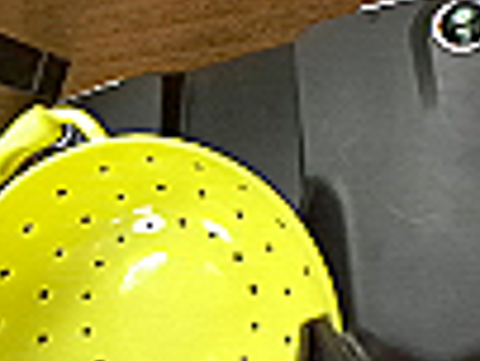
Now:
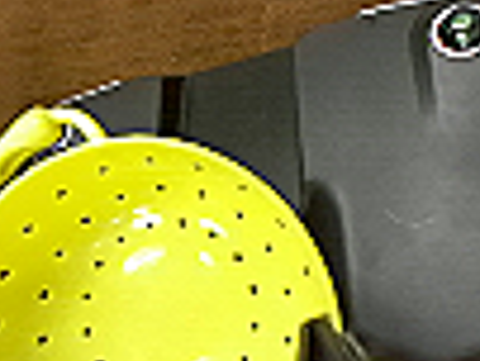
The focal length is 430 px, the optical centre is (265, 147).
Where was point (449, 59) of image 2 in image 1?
[452, 54]
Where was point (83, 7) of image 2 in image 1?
[81, 4]
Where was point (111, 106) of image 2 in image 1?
[112, 105]
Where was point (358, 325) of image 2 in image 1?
[358, 324]
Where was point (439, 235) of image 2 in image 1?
[441, 230]
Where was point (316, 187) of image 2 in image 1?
[317, 182]
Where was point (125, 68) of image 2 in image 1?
[125, 65]
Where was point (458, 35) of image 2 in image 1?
[458, 30]
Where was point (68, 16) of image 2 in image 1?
[67, 14]
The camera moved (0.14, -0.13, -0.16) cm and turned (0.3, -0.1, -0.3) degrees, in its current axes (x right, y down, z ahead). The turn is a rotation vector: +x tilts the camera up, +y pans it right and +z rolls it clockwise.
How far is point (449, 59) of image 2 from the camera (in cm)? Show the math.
Match in image 1: (452, 54)
Lens distortion: small
Without the rotation = (452, 54) rotated by (-0.3, 0.1, 0.3) degrees = (453, 57)
Parallax in x = 453 - 449 = 4 px, too small to triangulate
Depth ≈ 41.3 cm
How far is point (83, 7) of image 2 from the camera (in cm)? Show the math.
Match in image 1: (81, 4)
Lens distortion: small
Without the rotation = (81, 4) rotated by (-0.3, 0.1, 0.3) degrees = (83, 6)
Parallax in y = 6 - 7 = -1 px, too small to triangulate
Depth ≈ 92.3 cm
